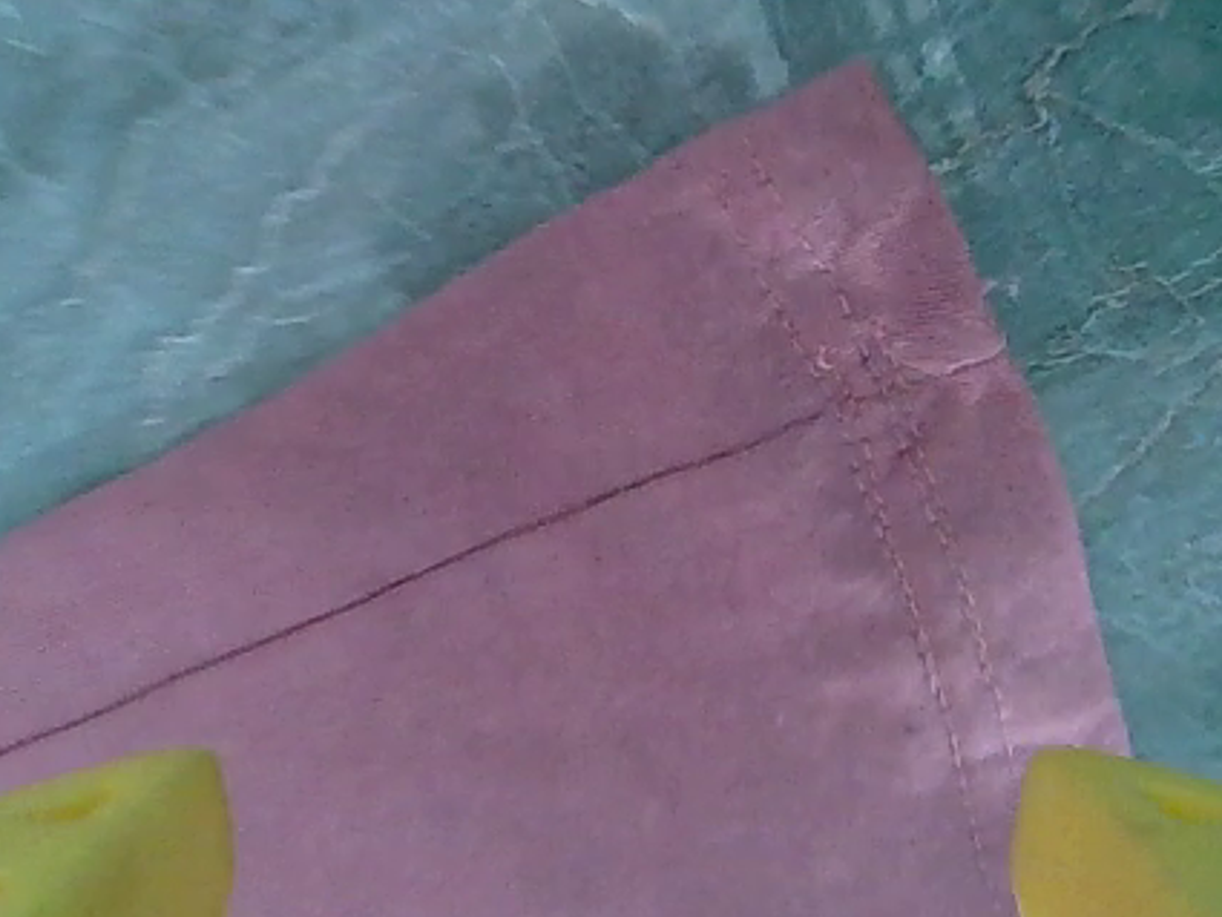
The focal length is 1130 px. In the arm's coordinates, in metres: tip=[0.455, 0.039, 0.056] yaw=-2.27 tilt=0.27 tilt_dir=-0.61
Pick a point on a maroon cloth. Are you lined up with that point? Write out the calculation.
Maroon cloth: at (622, 633)
Going straight down, the gripper lands at: (630, 620)
Offset right in the image ~ -0.001 m
Offset up in the image ~ -0.002 m
Image right, in the arm's axes = (cos(yaw), sin(yaw)) = (cos(-2.27), sin(-2.27)) = (-0.644, -0.765)
Image up, in the arm's axes = (-sin(yaw), cos(yaw)) = (0.765, -0.644)
Move = offset right * image right + offset up * image up = -0.001 * (-0.644, -0.765) + (-0.002) * (0.765, -0.644) = (-0.001, 0.002) m
Goal = tip + move = (0.455, 0.039) + (-0.001, 0.002) = (0.454, 0.041) m
Length of the move = sqrt((-0.001)**2 + 0.002**2) = 0.002 m
Lined up (within 0.02 m)? 0.002 < 0.02, so yes
